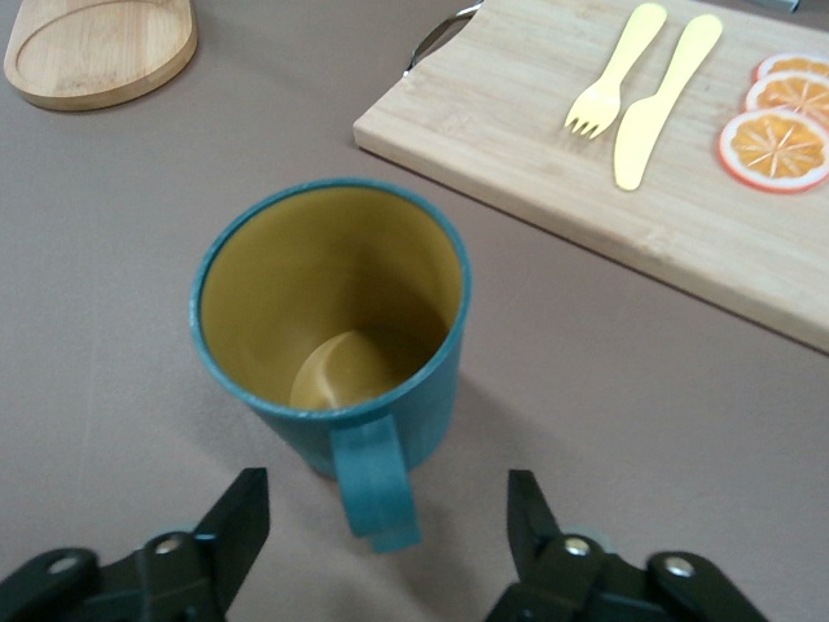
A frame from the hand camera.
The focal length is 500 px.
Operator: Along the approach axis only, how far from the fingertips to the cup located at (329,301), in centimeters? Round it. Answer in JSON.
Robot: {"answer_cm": 6}
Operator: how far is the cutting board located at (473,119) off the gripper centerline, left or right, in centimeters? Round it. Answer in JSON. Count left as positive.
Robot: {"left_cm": -4}
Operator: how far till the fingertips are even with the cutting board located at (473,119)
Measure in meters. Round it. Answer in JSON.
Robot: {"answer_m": 0.15}
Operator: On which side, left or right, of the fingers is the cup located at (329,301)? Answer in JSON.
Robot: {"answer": "left"}
